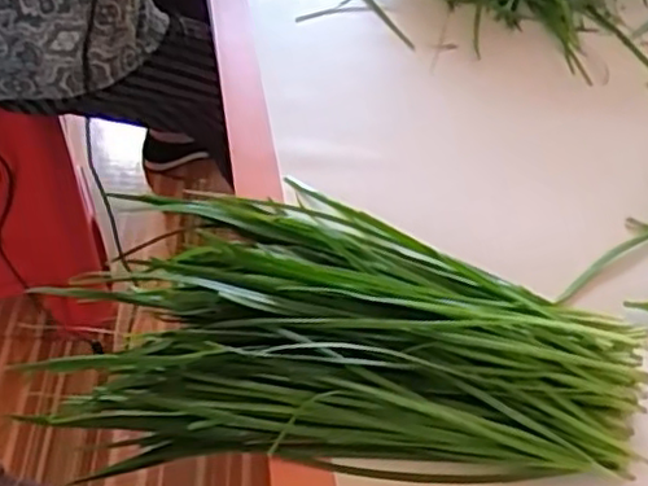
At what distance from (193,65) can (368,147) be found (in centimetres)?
49.7

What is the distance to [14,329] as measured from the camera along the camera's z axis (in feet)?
4.107

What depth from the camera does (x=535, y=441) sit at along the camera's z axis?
0.424 meters

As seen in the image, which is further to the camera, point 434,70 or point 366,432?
point 434,70

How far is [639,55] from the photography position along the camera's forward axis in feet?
2.326

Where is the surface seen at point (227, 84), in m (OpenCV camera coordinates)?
(-0.077, -0.124, 0.626)

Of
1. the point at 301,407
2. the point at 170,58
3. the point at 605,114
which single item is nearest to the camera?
the point at 301,407

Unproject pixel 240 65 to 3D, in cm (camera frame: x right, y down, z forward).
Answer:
(-6.9, -14.6, 65.5)

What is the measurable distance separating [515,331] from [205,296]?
18.0 centimetres

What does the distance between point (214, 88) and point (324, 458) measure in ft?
2.310

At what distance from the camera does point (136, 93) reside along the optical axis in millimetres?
979

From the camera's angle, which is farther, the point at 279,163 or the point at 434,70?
the point at 434,70

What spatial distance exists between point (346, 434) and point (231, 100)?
299 mm

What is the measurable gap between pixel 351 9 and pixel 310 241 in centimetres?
29.7

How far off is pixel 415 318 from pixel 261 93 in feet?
0.877

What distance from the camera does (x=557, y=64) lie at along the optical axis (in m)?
0.688

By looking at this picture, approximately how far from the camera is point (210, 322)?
461 mm

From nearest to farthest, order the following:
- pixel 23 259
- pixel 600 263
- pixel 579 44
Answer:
pixel 600 263, pixel 579 44, pixel 23 259

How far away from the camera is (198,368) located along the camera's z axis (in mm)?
440

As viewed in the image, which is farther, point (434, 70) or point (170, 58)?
point (170, 58)

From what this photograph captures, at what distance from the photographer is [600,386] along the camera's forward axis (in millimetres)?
427

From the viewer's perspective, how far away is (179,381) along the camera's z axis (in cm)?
43.9

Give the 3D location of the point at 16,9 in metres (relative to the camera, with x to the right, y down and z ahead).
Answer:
(-0.336, -0.254, 0.865)
